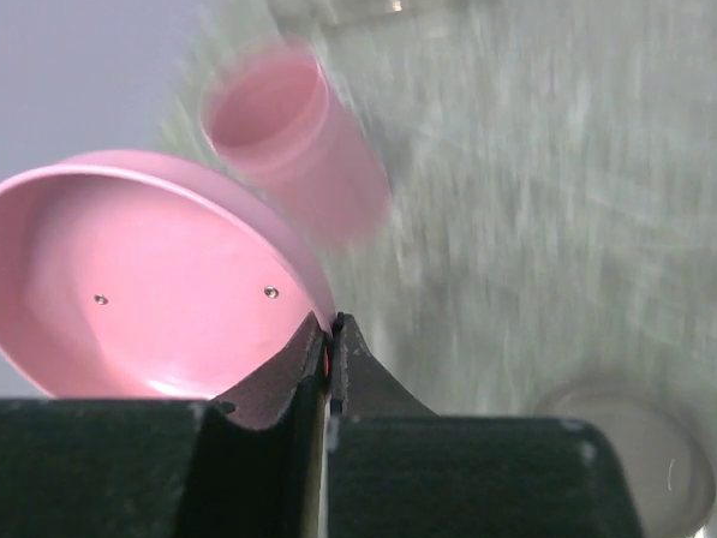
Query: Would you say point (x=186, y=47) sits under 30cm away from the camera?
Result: No.
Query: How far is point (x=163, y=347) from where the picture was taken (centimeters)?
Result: It's roughly 17cm from the lens.
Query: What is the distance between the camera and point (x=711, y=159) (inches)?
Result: 15in.
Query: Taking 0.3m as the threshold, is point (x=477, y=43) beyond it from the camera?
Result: Yes.
